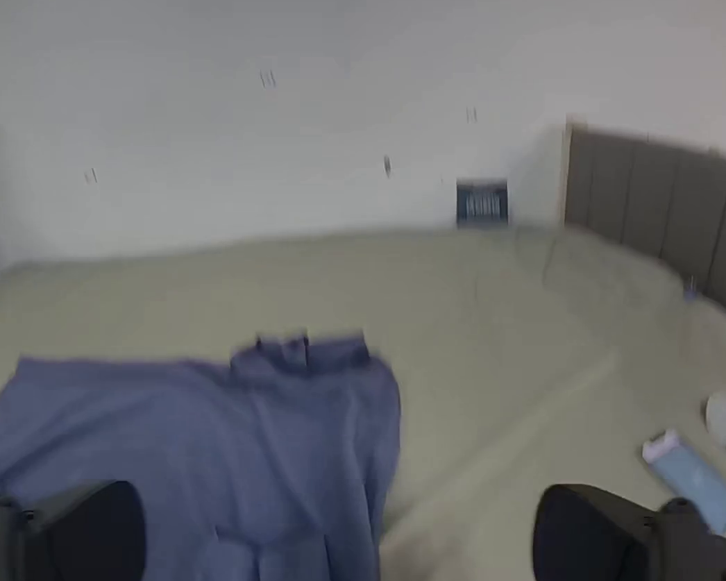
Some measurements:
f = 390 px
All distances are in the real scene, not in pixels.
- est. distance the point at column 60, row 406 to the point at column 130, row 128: 37.0 in
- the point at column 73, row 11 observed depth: 32.7 in
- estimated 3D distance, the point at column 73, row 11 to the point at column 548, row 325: 62.1 in
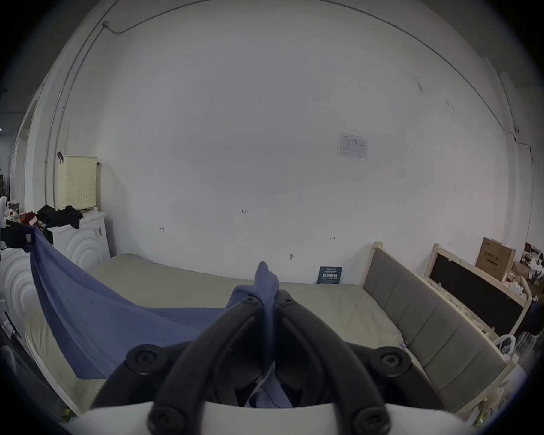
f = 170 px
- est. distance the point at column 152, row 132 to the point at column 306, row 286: 62.3 in
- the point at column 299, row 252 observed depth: 44.4 in
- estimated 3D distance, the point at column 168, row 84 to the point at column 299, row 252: 63.8 in
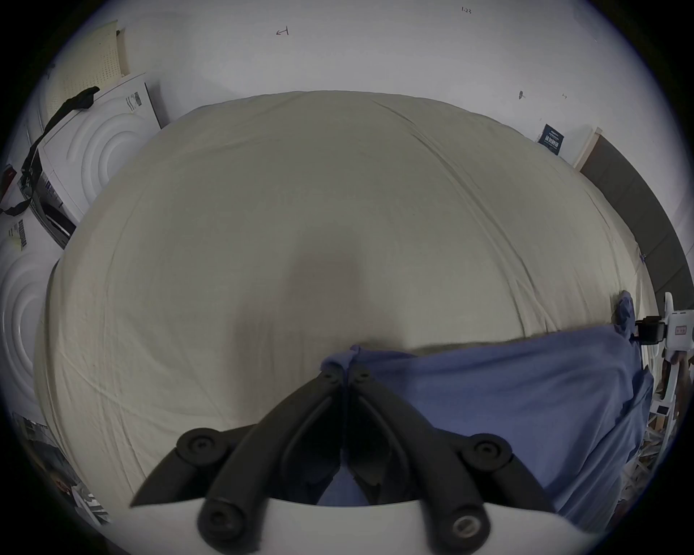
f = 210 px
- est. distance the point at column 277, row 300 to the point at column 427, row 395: 4.4 in
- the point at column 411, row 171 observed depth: 8.1 in
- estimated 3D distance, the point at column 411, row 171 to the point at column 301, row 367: 8.7 in
